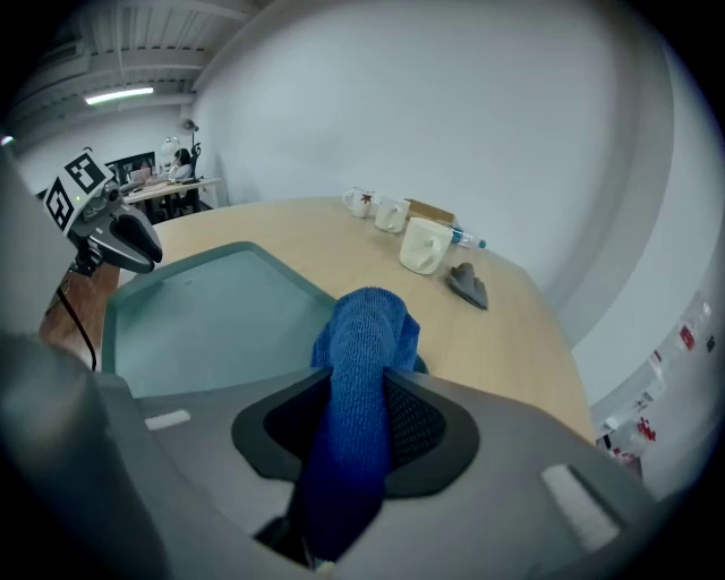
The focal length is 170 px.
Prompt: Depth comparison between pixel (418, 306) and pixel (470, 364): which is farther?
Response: pixel (418, 306)

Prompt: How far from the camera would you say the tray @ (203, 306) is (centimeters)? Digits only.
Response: 15.3

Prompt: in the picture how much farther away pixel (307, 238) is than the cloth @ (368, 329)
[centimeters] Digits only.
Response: 23.0

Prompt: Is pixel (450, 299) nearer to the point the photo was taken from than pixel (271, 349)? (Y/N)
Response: N.

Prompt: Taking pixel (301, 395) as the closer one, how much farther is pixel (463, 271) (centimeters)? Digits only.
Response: 24.4

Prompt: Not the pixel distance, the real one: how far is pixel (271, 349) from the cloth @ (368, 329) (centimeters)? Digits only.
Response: 9.7

